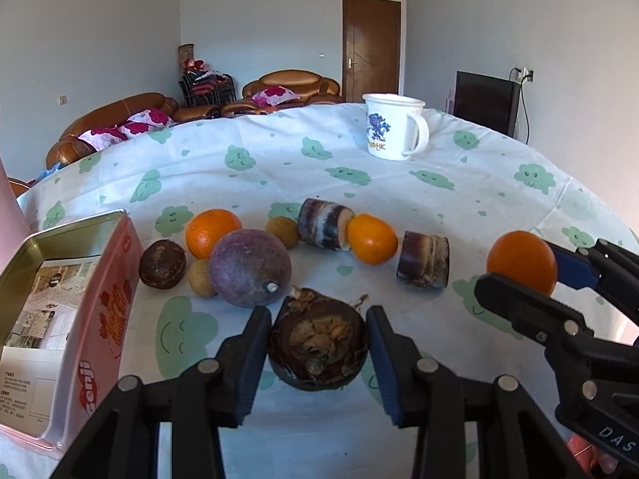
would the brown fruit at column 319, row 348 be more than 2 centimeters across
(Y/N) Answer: Y.
